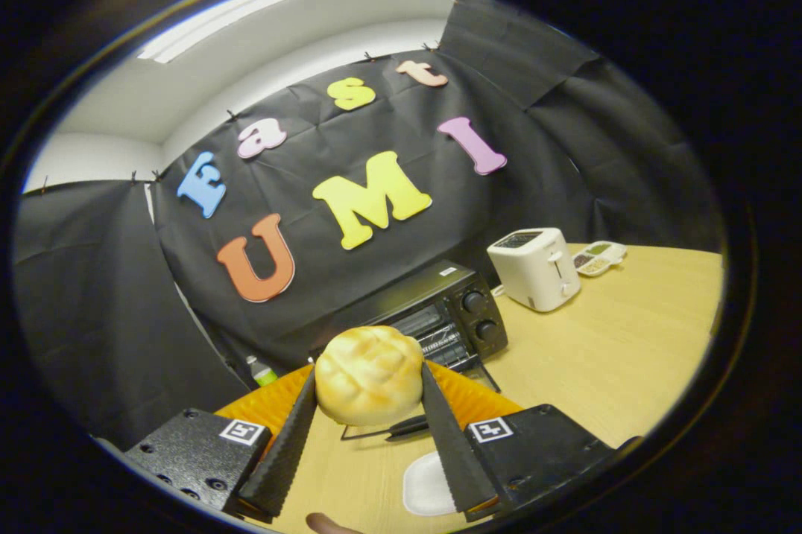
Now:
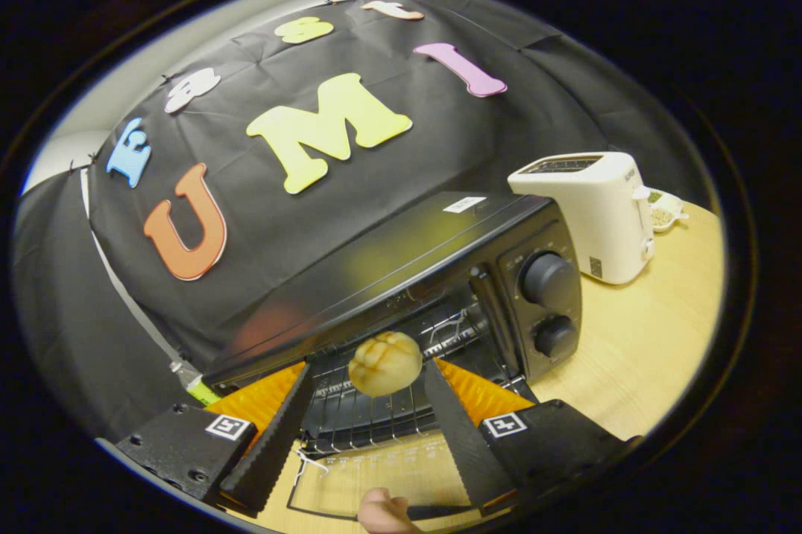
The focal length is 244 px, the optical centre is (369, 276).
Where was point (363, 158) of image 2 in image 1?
[396, 226]
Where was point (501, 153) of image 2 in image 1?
[496, 221]
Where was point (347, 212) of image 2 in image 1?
[385, 265]
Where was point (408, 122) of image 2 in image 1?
[429, 200]
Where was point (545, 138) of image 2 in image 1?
[534, 204]
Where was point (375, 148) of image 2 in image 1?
[405, 220]
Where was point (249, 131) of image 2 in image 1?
[314, 194]
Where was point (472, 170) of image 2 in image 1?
[471, 238]
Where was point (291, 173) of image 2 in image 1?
[347, 234]
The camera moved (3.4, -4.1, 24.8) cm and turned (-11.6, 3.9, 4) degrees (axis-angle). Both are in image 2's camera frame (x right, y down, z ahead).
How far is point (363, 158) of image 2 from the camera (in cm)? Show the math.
Match in image 1: (396, 226)
Lens distortion: too large to triangulate
Depth by eye ≈ 47.3 cm
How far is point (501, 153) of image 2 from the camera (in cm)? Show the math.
Match in image 1: (496, 221)
Lens distortion: too large to triangulate
Depth by eye ≈ 44.9 cm
